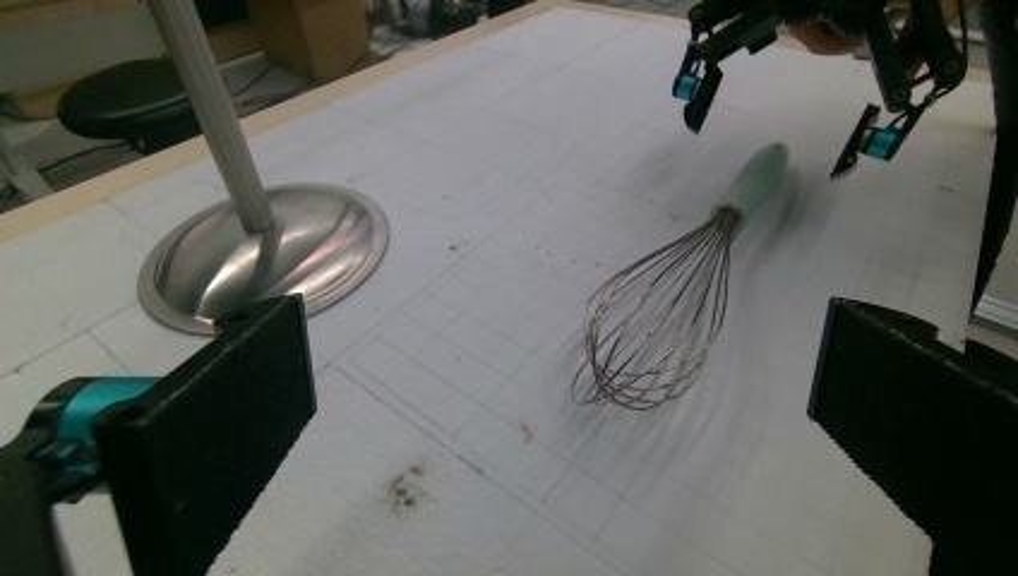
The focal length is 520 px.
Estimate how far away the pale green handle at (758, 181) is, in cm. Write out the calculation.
True size ≈ 2.6 cm
Endpoints: (743, 166), (770, 193)
Size in the image = √((770 − 743)² + (193 − 166)²) = 38 px
Distance from the camera = focal length × true size ÷ size in the image = 520 × 2.6 ÷ 38 = 35.6 cm
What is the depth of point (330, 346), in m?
0.27
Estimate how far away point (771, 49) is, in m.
0.58
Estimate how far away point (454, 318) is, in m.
0.28
